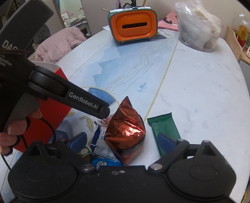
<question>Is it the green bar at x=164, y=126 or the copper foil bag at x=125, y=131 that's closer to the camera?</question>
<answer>The copper foil bag.</answer>
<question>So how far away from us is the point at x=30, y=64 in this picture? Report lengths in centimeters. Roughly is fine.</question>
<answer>7 centimeters.</answer>
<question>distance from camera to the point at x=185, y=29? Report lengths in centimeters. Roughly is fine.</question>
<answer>33 centimeters.</answer>
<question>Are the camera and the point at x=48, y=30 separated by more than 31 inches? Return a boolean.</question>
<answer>True</answer>
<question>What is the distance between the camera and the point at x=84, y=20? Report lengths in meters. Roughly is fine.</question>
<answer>2.52 meters.</answer>
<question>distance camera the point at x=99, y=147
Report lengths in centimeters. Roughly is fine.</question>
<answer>20 centimeters.</answer>
